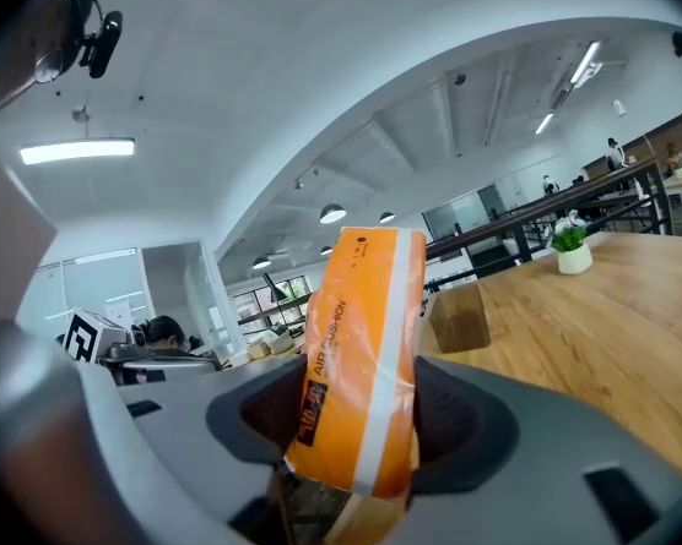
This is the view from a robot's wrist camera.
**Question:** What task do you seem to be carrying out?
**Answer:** I seem to be picking up or moving a packaged item near a wooden table.

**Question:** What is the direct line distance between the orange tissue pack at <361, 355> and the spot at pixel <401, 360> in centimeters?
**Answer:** 2.1

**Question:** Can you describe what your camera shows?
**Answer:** A gripper with an orange packet between its jaws is beside a wooden table with a small potted plant, in a bright office with white ceilings, a dark railing and people in the background.

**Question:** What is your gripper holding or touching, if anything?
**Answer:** An orange packet labelled 'AIR CUSHION'

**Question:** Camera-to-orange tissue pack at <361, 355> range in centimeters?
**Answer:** 9.0

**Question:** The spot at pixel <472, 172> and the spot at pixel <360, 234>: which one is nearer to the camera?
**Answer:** spot at pixel <360, 234>

